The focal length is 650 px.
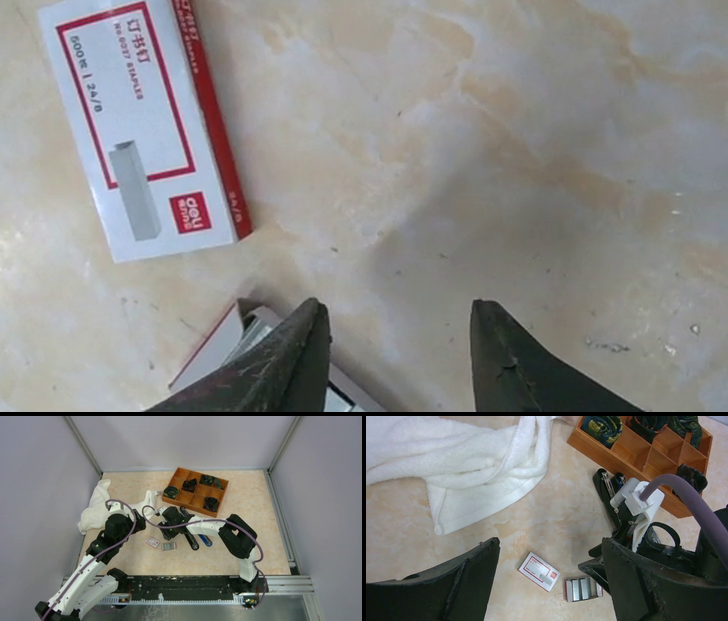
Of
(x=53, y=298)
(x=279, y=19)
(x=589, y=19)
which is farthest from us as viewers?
(x=53, y=298)

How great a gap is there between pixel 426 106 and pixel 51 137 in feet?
0.36

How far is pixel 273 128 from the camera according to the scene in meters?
0.17

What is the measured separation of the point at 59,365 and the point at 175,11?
0.12 meters

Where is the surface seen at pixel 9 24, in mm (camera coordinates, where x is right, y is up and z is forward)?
(-98, 50, 189)

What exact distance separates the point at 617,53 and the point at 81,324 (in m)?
0.17

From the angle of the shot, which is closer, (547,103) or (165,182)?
(547,103)

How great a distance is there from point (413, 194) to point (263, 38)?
55mm

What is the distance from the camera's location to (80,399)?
21.1cm

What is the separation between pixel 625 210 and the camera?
15.1 centimetres

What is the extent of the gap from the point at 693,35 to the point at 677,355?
0.253ft

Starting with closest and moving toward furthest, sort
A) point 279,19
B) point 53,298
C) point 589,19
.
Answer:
point 589,19 → point 279,19 → point 53,298

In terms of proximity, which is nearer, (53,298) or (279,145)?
(279,145)

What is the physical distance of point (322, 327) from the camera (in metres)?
0.13

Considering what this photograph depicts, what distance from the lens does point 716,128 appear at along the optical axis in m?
0.14

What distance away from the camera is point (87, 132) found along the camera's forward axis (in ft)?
0.57

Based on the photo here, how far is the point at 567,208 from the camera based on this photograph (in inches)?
6.10

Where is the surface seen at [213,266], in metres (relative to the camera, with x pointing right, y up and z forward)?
(-0.042, -0.017, 0.187)

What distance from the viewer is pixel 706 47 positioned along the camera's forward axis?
0.14 metres

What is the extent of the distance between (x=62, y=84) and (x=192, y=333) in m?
0.08

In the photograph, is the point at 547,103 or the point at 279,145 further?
the point at 279,145

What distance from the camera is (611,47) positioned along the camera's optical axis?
0.14 metres

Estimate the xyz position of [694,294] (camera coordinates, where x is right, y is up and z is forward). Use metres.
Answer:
(0.080, -0.021, 0.150)
